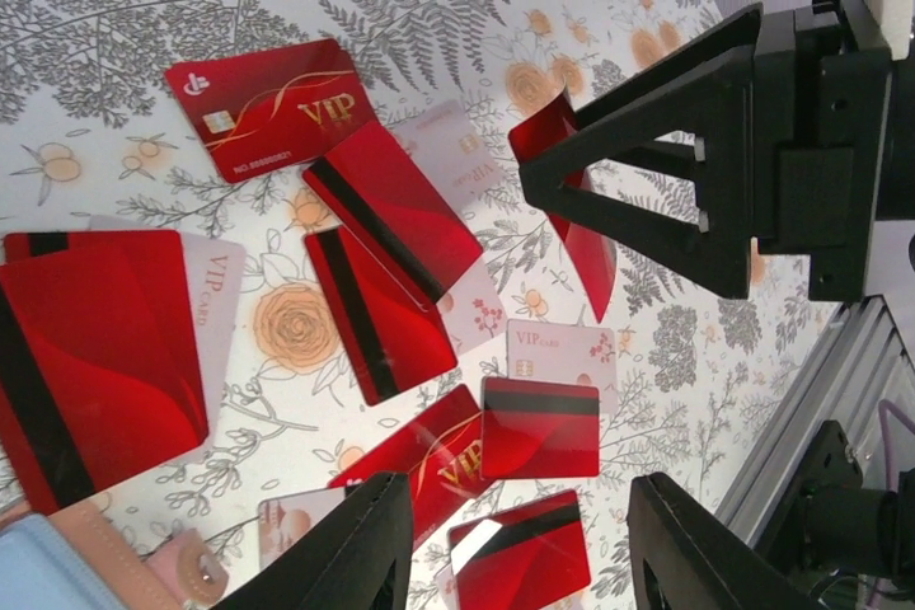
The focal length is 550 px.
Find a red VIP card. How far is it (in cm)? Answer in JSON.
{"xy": [273, 102], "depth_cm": 25.5}
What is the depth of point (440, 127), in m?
0.31
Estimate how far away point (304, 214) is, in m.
0.26
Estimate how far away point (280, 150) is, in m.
0.25
